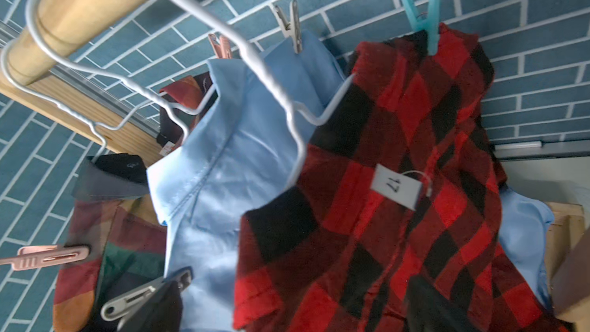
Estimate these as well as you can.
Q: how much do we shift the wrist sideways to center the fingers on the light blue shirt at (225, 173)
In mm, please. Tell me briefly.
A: 53 mm to the left, more or less.
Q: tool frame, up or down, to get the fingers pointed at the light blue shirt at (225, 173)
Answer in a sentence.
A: The gripper should go down.
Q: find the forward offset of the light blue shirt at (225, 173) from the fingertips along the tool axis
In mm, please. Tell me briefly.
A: Close to 123 mm.
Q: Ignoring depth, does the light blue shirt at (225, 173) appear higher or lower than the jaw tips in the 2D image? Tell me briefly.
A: The light blue shirt at (225, 173) is higher in the 2D image.
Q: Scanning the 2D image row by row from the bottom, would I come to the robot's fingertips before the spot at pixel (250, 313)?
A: No.
